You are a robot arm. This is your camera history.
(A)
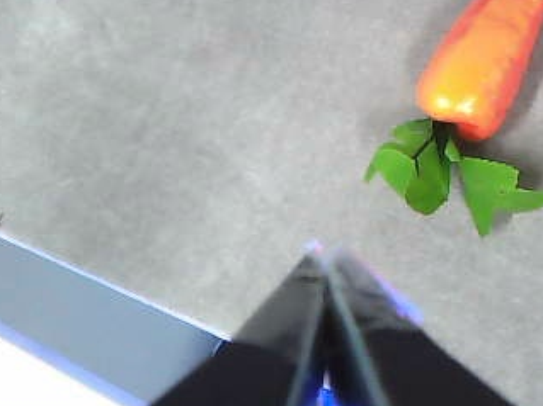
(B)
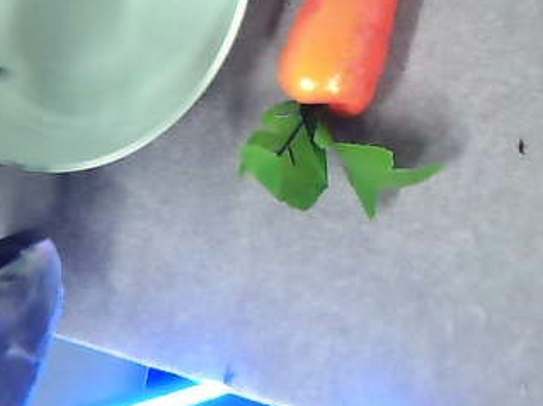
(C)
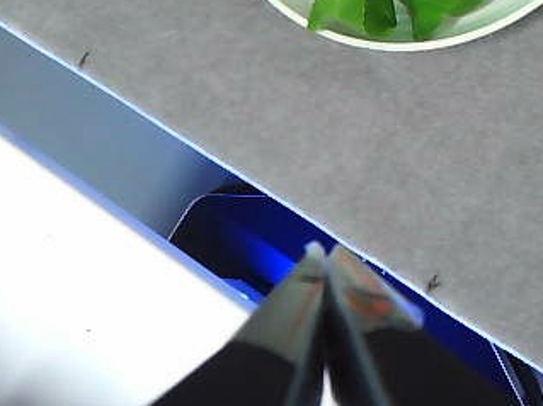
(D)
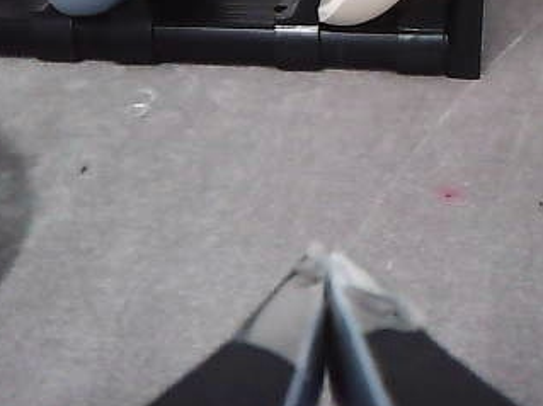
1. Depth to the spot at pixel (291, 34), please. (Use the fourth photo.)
14.9 in
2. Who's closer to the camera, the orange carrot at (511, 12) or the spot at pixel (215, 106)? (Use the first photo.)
the orange carrot at (511, 12)
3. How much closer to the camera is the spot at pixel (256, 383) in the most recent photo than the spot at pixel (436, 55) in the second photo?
9.0 in
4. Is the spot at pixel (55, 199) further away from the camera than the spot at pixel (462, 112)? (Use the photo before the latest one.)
yes
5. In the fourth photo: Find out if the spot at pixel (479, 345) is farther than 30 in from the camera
no
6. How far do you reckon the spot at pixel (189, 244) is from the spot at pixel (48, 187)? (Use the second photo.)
3.3 in
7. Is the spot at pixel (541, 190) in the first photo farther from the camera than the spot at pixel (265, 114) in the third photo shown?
no
